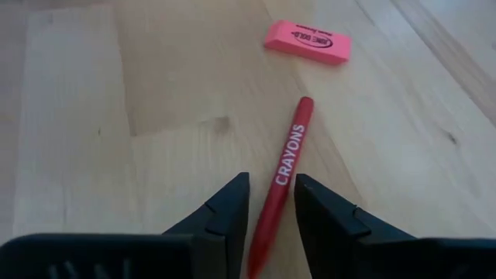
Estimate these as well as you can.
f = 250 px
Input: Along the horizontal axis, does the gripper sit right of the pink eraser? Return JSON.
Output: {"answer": false}
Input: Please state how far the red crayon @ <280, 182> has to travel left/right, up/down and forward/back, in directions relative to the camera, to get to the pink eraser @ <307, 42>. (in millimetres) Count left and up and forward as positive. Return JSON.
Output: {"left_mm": -20, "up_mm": 73, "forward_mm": 37}
